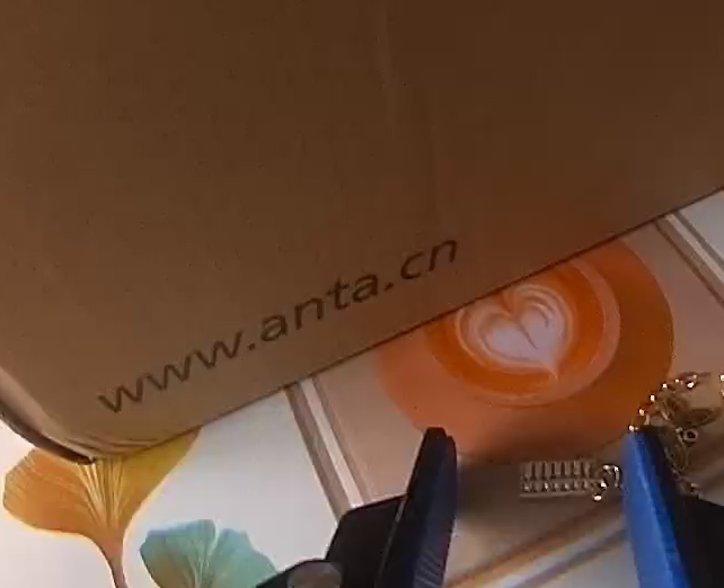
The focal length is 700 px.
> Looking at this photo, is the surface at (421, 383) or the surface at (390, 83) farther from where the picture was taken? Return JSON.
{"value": "surface at (421, 383)"}
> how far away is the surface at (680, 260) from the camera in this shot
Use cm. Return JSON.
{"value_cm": 15.2}
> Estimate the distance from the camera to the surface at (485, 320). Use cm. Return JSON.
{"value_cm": 15.1}
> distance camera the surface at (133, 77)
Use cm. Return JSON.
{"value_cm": 8.3}
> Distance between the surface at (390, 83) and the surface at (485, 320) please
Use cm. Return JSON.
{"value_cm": 6.7}
